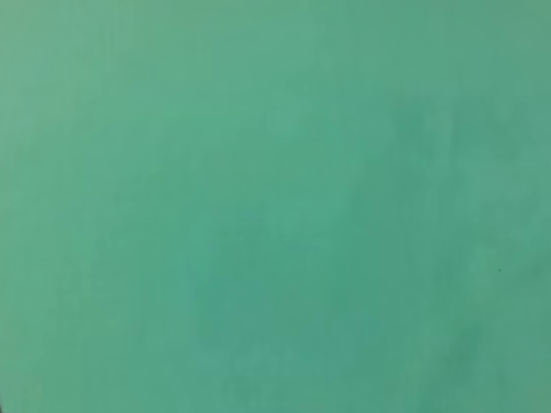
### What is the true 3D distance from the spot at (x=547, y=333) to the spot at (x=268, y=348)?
13.1 centimeters

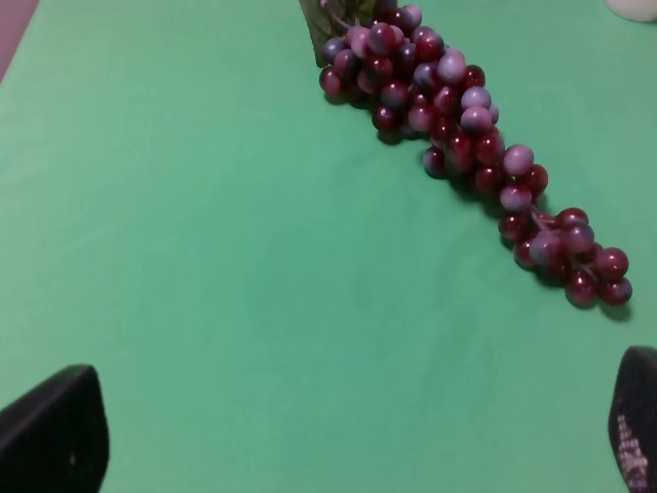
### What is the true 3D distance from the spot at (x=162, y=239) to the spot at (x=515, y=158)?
22.6 centimeters

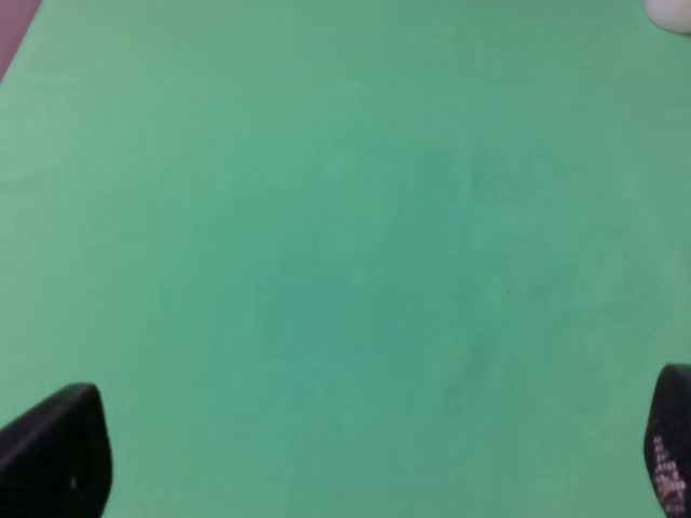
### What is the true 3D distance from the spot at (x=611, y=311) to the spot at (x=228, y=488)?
24.1 centimeters

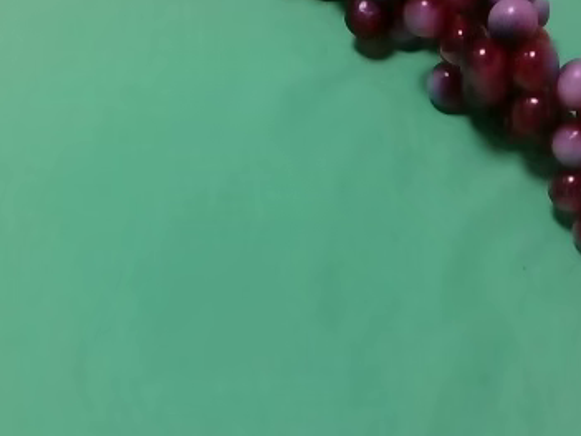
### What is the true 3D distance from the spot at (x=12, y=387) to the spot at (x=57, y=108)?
12.2 centimeters

